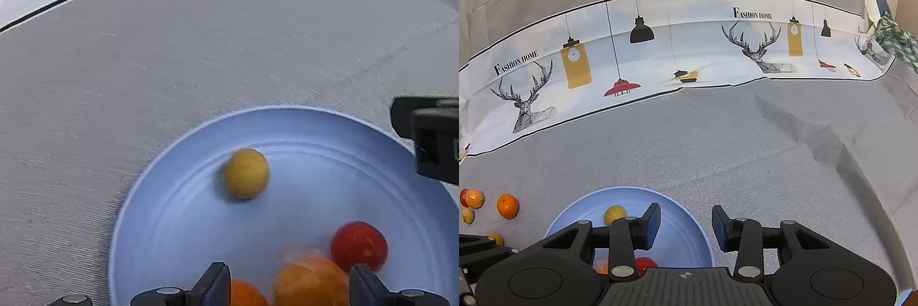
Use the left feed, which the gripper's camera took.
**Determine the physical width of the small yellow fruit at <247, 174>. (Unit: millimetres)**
28

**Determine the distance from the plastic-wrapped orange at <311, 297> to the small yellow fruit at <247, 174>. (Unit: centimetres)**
8.2

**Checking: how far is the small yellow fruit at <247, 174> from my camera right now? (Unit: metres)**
0.240

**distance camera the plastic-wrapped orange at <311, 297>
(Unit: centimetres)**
19.0

